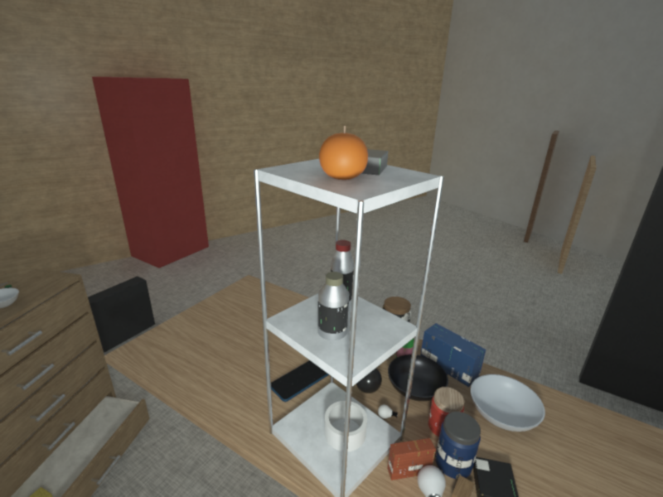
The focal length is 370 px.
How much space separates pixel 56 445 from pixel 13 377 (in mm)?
347

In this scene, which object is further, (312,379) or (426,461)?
(312,379)

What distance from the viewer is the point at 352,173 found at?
20.94 inches

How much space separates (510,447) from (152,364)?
933 millimetres

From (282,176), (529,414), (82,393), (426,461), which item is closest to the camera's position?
(282,176)

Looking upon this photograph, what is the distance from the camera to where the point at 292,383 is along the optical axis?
0.980 meters

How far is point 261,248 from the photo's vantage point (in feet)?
2.154

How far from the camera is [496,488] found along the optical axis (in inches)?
28.49

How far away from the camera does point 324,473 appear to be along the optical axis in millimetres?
752

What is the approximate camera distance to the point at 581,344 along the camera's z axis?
6.981 feet

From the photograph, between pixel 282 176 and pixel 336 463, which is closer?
pixel 282 176

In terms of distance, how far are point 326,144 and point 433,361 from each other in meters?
0.730

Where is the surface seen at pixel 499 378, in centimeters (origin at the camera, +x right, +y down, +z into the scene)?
(43.8, 34.0, 97.5)

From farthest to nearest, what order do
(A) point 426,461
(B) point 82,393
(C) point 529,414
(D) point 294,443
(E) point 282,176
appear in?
(B) point 82,393 > (C) point 529,414 > (D) point 294,443 > (A) point 426,461 > (E) point 282,176

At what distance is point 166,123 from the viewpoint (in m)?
2.571

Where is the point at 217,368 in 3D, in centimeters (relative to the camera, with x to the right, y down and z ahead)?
(-31.6, 33.2, 103.6)

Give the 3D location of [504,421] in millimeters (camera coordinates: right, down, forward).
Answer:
(414, 414, 896)

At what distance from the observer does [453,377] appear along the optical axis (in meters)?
1.024

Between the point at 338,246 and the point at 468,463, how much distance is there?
0.503m

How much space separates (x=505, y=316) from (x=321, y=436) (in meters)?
1.891

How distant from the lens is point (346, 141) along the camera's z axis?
1.695 ft

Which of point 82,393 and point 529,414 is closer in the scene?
point 529,414

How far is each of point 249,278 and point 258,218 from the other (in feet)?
2.953
